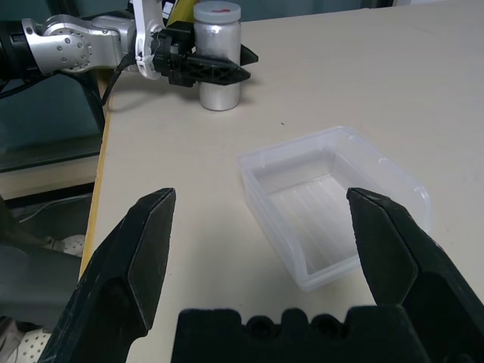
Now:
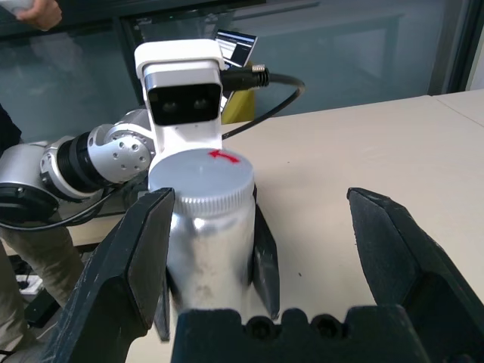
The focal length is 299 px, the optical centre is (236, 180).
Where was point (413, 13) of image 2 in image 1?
out of view
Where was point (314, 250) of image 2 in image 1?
[290, 108]
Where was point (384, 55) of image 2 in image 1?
out of view
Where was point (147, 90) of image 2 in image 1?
out of view
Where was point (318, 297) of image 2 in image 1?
[302, 135]
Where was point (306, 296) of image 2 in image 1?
[292, 135]
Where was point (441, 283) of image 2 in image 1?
on the gripper
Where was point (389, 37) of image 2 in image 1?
out of view
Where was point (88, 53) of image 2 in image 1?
out of view
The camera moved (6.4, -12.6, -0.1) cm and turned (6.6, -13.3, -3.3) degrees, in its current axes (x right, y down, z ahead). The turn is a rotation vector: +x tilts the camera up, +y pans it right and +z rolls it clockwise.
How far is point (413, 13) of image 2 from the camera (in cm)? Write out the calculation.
In image 1: out of view, so can't triangulate
Depth by eye ≈ 118.1 cm
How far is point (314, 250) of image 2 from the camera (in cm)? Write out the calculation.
In image 1: (290, 108)
Lens distortion: small
With the camera's turn undone = (290, 108) rotated by (-6.6, 13.3, 3.3) degrees = (368, 145)
Shift in y = 145 - 250 = -105 px
Pixels from centre = 145 - 180 = -35 px
Depth = (focal length × move down - pixels from centre × move ahead) / shift = (299 × (-12.6) - (-35) × (-0.1)) / (-105) = (-3767.4 - 3.5) / (-105) = -3770.9 / (-105) = 35.9 cm
